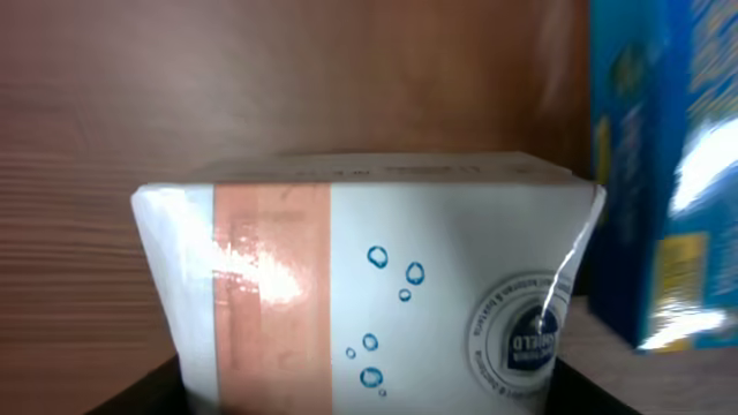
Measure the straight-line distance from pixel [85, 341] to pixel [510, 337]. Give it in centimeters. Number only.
15.0
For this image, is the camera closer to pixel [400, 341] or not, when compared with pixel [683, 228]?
yes
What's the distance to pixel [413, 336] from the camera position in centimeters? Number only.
6.4
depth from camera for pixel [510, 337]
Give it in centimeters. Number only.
6.4
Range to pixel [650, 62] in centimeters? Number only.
8.7
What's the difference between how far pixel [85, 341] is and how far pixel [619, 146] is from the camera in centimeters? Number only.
3.4
